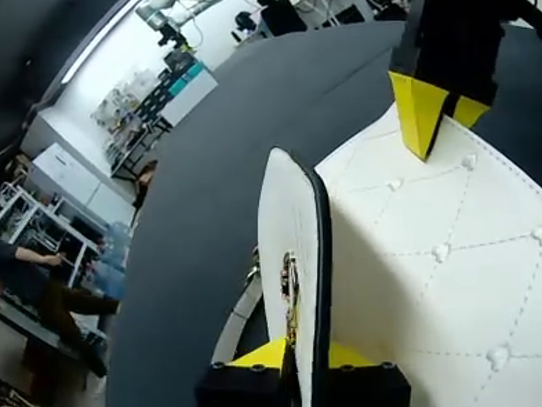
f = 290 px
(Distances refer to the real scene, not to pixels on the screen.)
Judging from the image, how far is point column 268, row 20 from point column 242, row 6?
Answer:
56.1 inches
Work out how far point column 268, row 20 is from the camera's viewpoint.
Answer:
154.4 inches
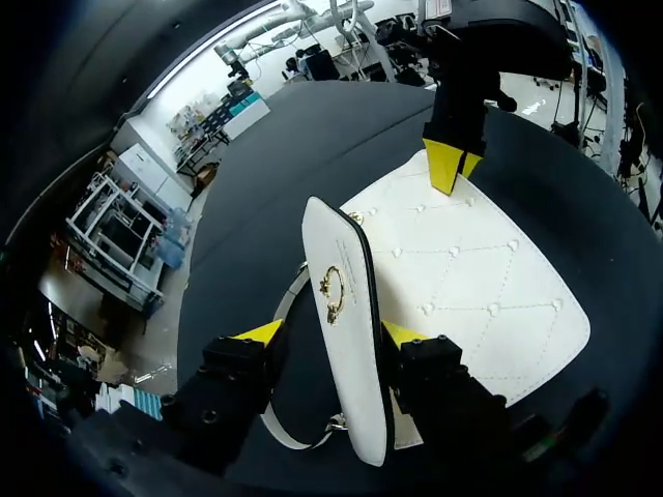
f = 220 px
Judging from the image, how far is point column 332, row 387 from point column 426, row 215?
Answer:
6.4 inches
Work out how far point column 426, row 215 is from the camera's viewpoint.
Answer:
6.0 inches
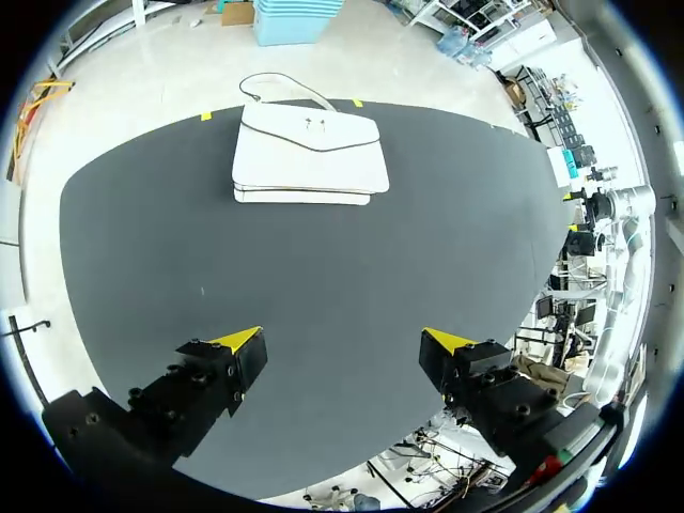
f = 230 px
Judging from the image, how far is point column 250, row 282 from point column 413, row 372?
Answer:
13.0 inches
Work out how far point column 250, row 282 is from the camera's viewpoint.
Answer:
11.0 inches
